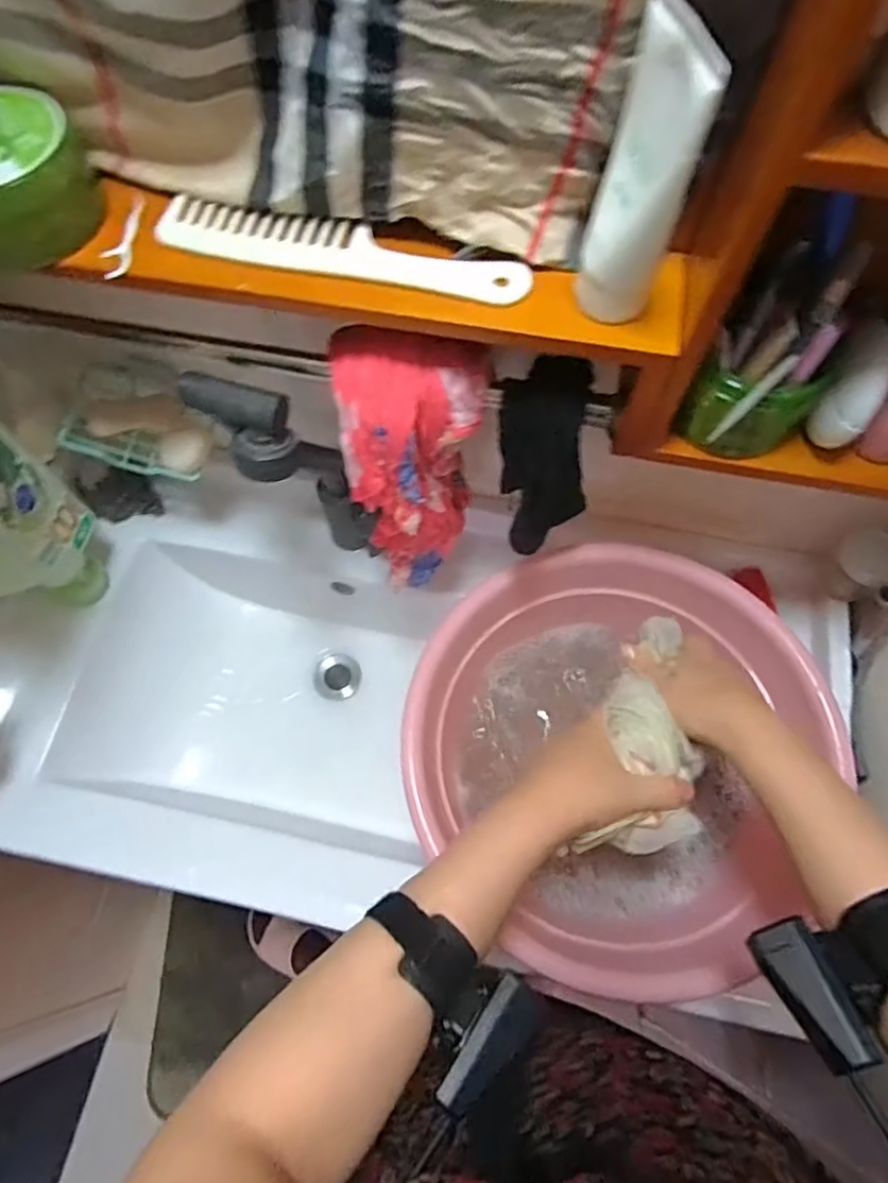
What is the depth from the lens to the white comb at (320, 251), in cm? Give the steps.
Edges: (160, 220), (533, 282)
Actual span across the view: about 23.7 cm
Span in the image = sqrt((533 - 160)^2 + (282 - 220)^2) = 378 px
Focal length: about 640 px
Distance = focal length * actual span / span in the image = 640 * 23.7 / 378 = 40.1 cm
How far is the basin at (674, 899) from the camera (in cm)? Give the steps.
Edges: (637, 545), (637, 1004)
Actual span across the view: about 42.7 cm
Span in the image = 1004 - 545 = 459 px
Distance = focal length * actual span / span in the image = 640 * 42.7 / 459 = 59.5 cm
